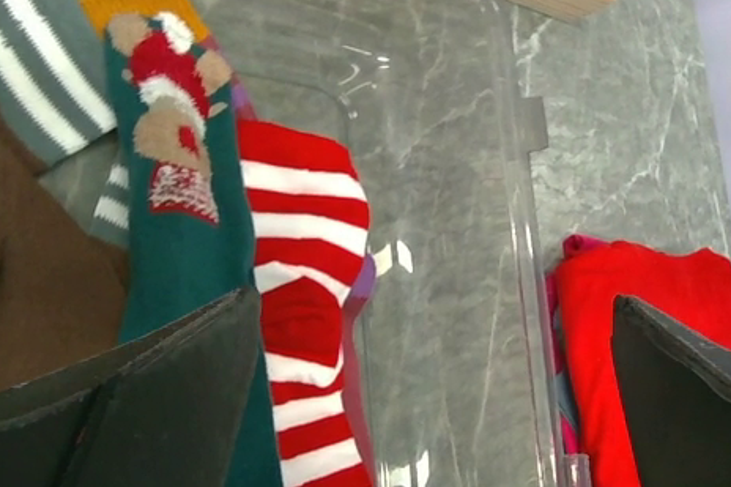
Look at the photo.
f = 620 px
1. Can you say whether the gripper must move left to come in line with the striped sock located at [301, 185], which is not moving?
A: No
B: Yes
B
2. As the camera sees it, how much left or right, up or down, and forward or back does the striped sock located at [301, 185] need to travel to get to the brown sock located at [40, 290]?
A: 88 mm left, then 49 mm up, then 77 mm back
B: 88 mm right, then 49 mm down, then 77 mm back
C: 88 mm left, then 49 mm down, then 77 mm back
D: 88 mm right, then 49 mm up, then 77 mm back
C
